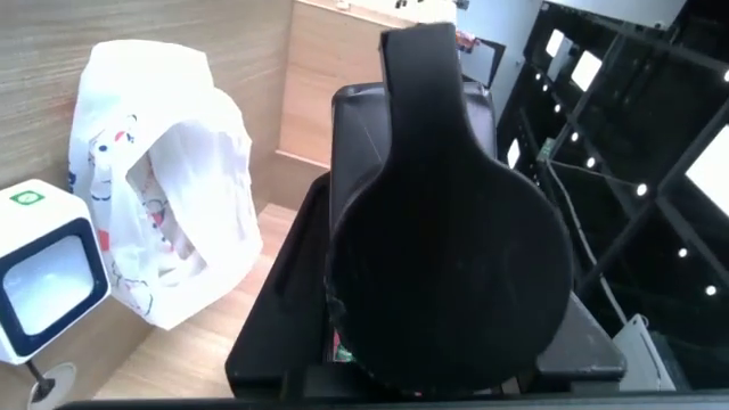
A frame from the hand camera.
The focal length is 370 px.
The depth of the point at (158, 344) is 53 cm.
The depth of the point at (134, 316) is 53 cm.
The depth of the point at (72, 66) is 32 cm.
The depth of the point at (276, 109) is 79 cm.
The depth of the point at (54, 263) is 29 cm.
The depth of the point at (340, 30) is 72 cm.
